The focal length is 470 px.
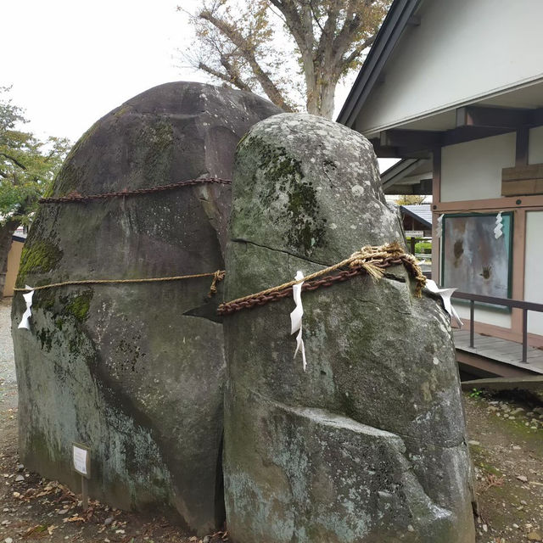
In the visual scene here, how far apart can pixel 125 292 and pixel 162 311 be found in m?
0.33

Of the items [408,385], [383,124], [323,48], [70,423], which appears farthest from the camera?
[323,48]

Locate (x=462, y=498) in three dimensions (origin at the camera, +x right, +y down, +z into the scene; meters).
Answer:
(0.92, 1.09, 2.25)

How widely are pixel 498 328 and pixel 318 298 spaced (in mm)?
5811

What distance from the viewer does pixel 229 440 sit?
2.66 metres

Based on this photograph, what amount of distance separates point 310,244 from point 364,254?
291mm

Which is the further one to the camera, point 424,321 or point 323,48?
point 323,48

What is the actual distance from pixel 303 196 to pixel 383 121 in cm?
563

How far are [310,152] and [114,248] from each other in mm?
1823

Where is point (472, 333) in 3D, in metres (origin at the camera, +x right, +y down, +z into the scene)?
(2.76, 0.86, 6.42)

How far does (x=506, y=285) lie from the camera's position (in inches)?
275

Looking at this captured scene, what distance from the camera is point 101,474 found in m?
3.31

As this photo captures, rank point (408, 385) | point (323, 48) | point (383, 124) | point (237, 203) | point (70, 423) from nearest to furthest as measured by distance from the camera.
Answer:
point (408, 385), point (237, 203), point (70, 423), point (383, 124), point (323, 48)

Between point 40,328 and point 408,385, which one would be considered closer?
point 408,385

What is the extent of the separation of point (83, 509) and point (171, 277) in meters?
1.72

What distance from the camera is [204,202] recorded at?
344 cm

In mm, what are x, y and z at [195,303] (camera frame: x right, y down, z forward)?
(-546, 229, 3359)

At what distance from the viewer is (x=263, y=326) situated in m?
2.48

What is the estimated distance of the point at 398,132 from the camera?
7.91 m

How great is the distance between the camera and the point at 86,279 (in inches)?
142

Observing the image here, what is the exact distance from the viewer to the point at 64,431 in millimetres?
3582

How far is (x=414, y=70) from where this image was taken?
692cm

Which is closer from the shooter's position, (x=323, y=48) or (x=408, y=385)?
(x=408, y=385)
